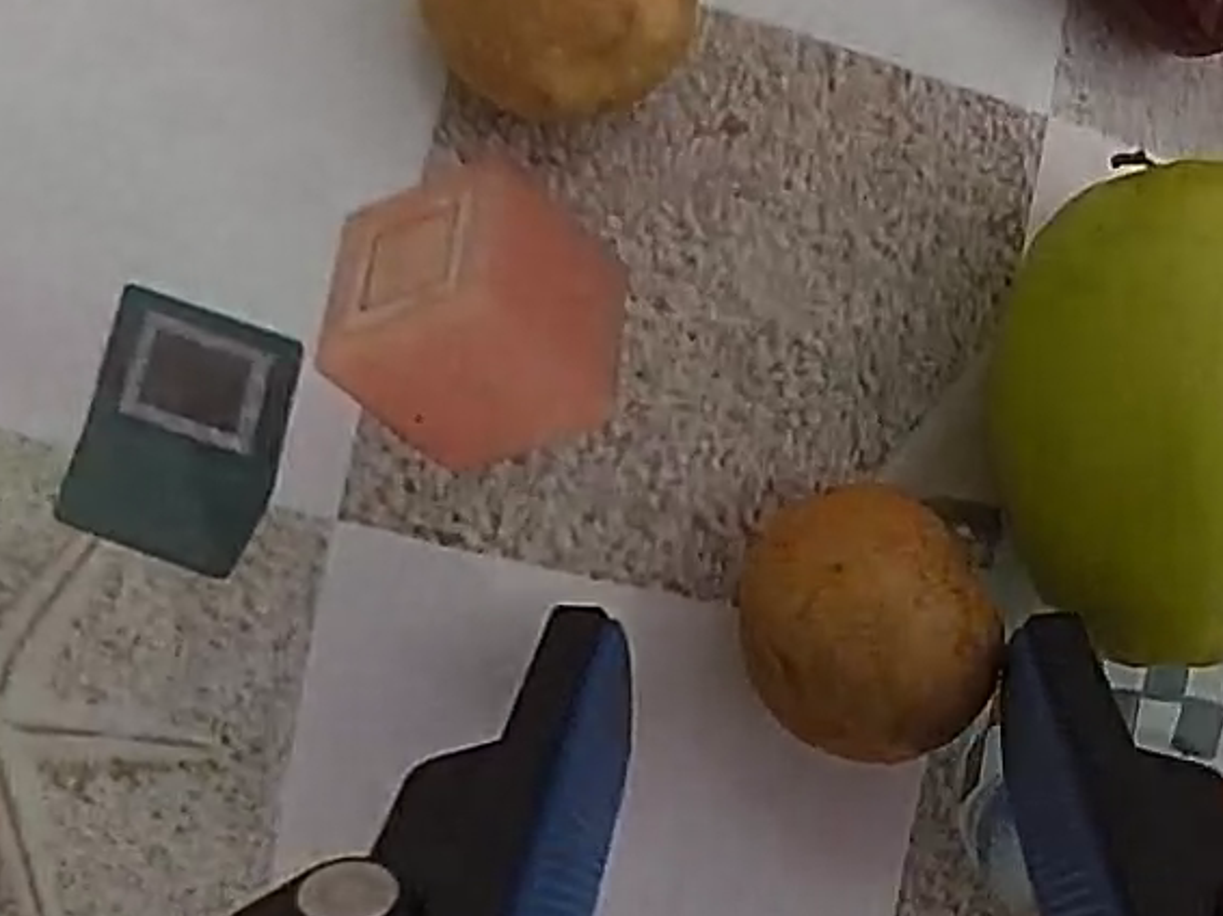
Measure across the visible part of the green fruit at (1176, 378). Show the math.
Physical size: about 4.8 cm
Edges: (1147, 169), (1217, 659)
Size in the image = sqrt((1217 - 1147)^2 + (659 - 169)^2) = 495 px
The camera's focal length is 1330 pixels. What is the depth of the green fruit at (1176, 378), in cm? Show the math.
Depth = focal length * physical size / size in the image = 1330 * 4.8 / 495 = 12.9 cm
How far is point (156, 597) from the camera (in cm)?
11.7
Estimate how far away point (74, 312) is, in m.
0.117
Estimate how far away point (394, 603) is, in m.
0.124
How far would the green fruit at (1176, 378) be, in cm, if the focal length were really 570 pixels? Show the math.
Depth = focal length * physical size / size in the image = 570 * 4.8 / 495 = 5.5 cm
